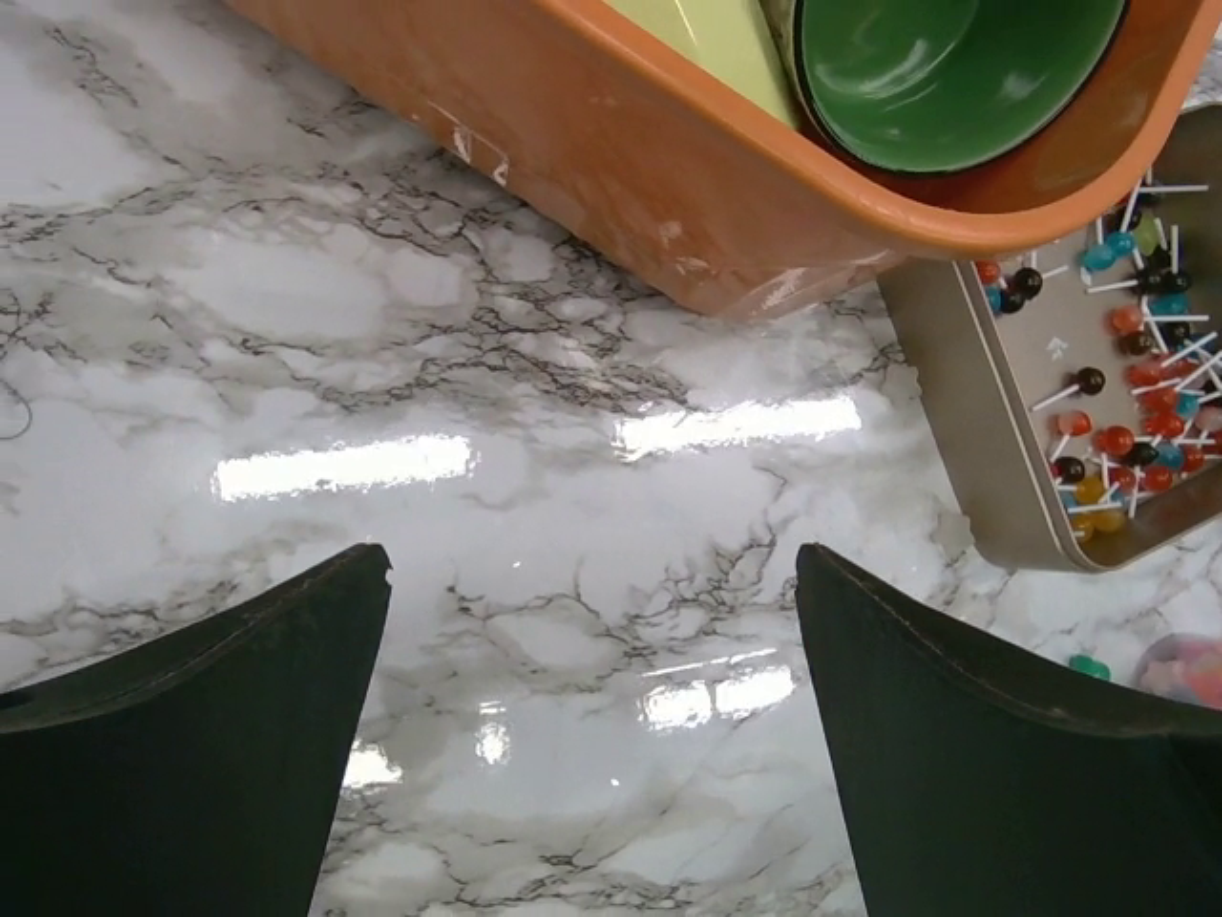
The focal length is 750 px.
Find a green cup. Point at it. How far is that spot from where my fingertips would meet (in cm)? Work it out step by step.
Where the fingertips would meet: pixel (584, 562), depth ≈ 14.9 cm
Green cup: pixel (936, 65), depth ≈ 31.7 cm
Ahead = object depth - fingertip depth = 31.7 - 14.9 = 16.8 cm
Right of the fingertips ≈ 14.4 cm
Down from the fingertips ≈ -19.1 cm
Straight-line distance = √(ahead² + right² + down²) = √(16.8² + 14.4² + (-19.1)²) = 29.2 cm
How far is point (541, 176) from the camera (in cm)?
26.6
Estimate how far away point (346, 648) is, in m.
0.13
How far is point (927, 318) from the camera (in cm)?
34.7
